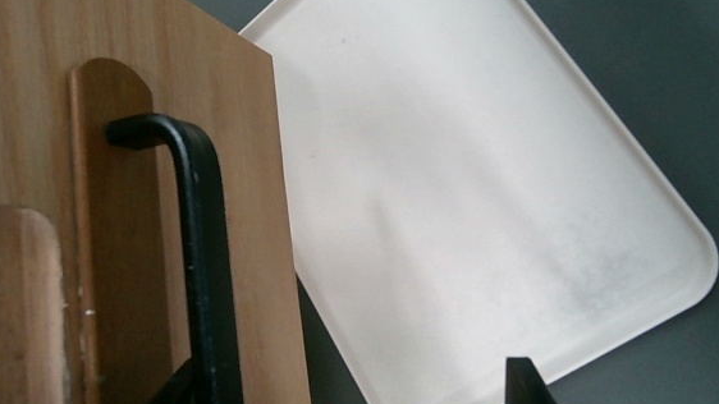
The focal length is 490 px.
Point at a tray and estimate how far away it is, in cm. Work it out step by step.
Location: (484, 219)
Opposite edges: (305, 286), (578, 71)
Size in pixels = √((578 − 305)² + (286 − 71)²) = 347 px
True size ≈ 27.2 cm
Depth = focal length × true size ÷ size in pixels = 490 × 27.2 ÷ 347 = 38.4 cm
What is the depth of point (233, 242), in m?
0.202
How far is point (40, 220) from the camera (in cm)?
13.3
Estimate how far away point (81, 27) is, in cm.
15.7
